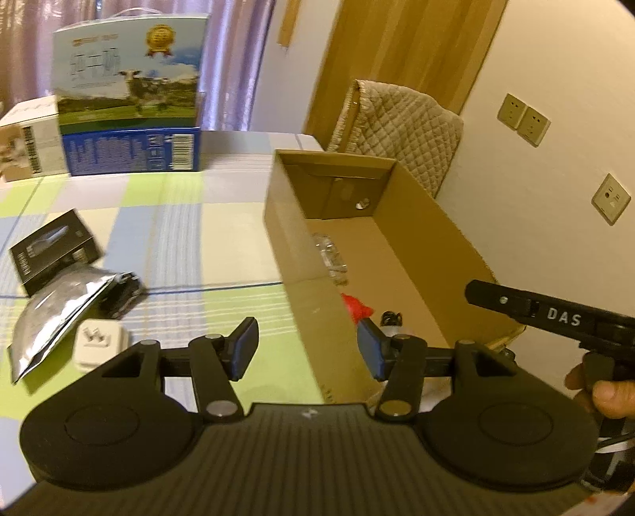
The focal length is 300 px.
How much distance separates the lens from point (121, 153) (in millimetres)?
445

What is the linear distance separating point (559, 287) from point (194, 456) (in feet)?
2.77

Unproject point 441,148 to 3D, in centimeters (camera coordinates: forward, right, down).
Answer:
(82.6, 41.4, -32.5)

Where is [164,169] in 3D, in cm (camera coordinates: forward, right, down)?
(50.1, -27.5, -15.6)

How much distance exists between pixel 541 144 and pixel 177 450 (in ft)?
2.92

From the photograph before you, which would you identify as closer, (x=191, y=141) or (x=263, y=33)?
(x=191, y=141)

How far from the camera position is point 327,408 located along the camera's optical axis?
61mm

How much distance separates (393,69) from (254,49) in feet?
2.79

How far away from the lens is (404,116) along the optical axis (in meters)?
0.72

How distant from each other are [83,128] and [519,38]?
1104mm

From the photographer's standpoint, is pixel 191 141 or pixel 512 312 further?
pixel 191 141

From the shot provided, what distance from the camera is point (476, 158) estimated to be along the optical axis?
791mm

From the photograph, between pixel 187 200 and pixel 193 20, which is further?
pixel 187 200

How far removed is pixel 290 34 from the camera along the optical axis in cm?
81.6

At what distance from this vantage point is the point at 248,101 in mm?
1367

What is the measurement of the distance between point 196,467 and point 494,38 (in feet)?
3.55

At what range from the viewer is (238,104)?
1369 mm

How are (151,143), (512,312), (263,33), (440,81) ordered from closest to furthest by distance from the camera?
(512,312), (151,143), (440,81), (263,33)

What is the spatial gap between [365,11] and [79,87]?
2.058 feet

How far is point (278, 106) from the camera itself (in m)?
0.96

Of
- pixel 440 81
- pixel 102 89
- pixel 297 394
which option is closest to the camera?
pixel 297 394

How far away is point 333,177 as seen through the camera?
453 mm

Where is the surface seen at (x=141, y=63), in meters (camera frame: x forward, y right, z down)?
(0.346, -0.266, -0.300)
